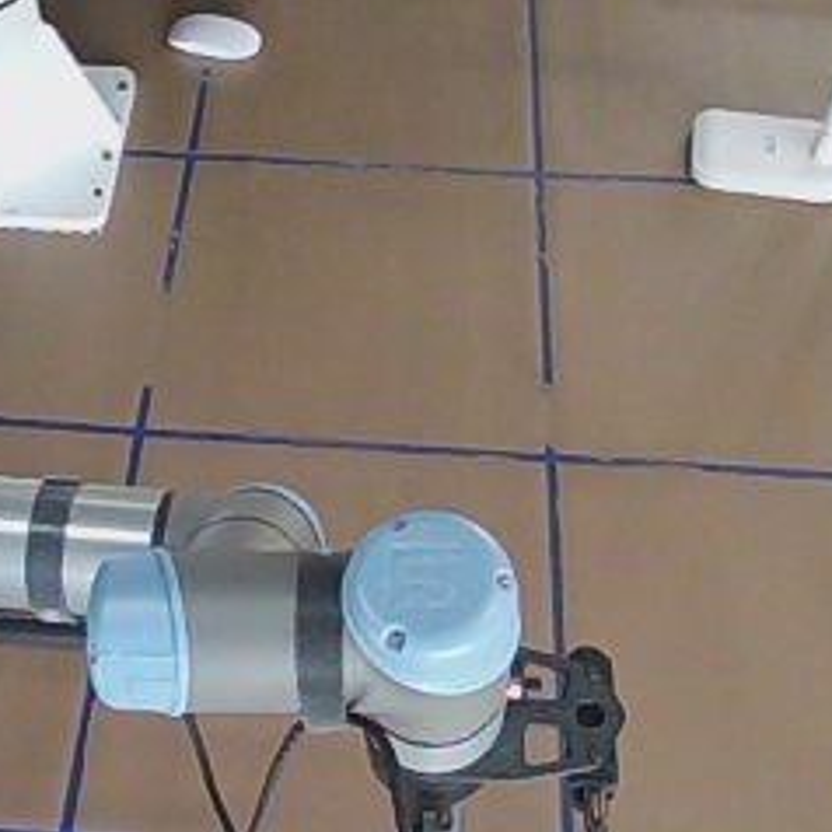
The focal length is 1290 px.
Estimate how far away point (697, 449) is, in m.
1.245
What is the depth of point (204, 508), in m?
0.707
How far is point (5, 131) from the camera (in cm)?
139.6
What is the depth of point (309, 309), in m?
1.346
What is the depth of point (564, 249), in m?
1.395
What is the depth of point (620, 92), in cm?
155.8
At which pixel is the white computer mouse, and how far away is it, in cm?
(211, 36), 157.1 cm
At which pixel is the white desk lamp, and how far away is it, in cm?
(742, 152), 145.2 cm
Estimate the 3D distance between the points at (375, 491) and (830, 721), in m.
0.443
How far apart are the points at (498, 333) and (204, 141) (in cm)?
43.4
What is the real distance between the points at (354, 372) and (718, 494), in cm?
37.0
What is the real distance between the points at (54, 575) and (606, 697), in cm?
30.3
